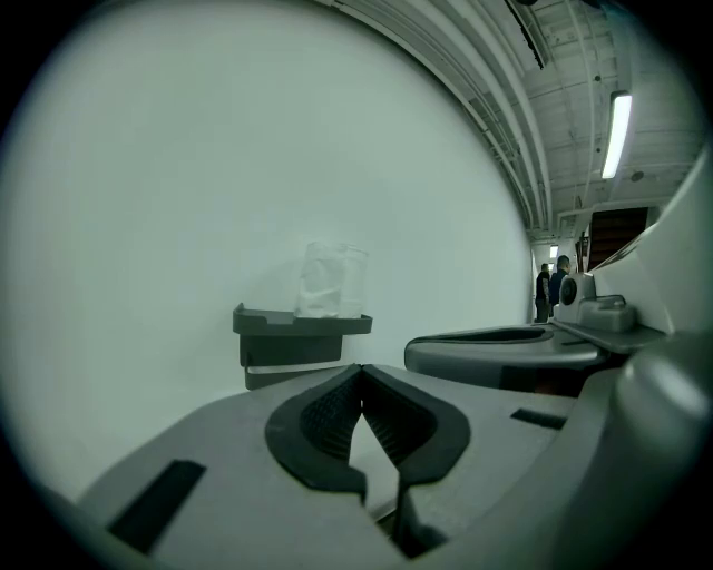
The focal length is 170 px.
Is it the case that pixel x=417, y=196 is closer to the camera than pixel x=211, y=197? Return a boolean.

false

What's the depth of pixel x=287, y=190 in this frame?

approximately 0.252 m

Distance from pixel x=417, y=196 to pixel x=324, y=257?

approximately 0.380 m

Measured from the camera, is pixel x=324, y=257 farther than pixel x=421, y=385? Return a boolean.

true

